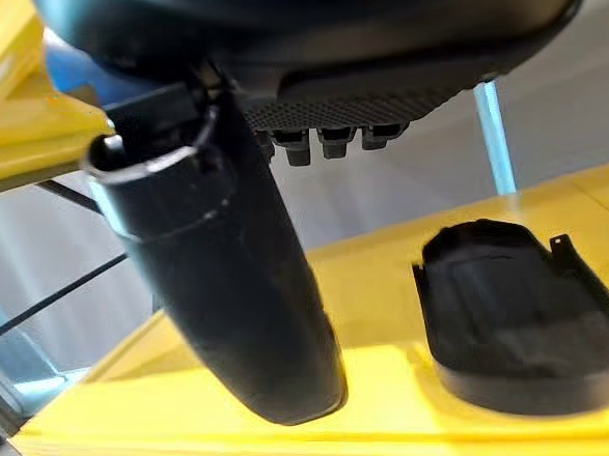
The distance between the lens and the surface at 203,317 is 6.2 cm.
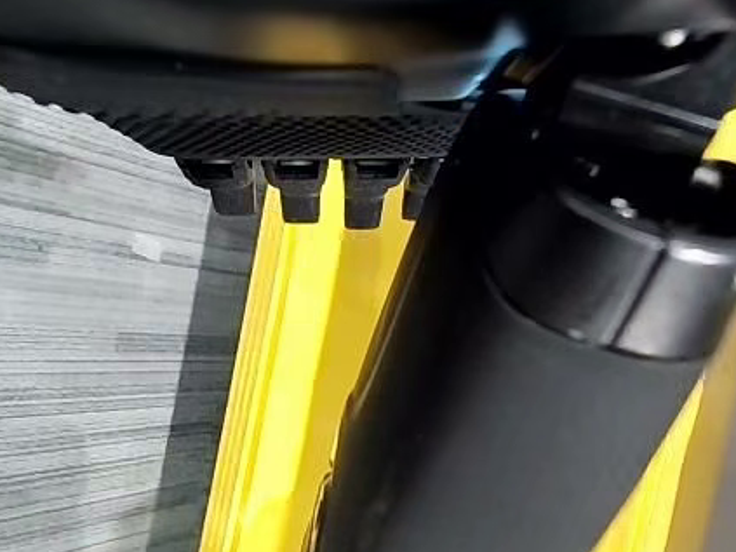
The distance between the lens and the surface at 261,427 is 60.2 cm.
